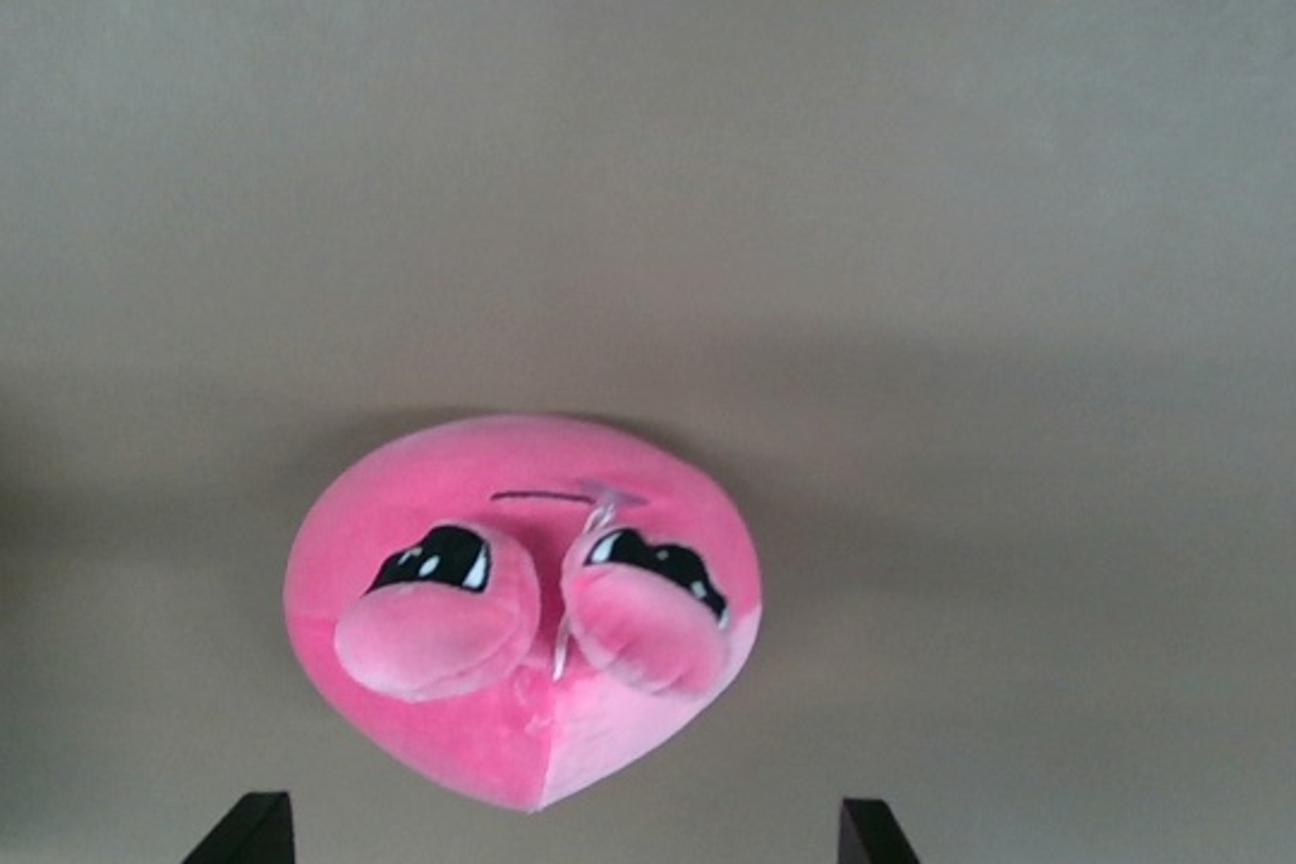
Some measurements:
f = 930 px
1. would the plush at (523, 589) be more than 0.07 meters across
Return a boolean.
true
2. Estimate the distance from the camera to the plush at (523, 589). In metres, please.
0.259 meters
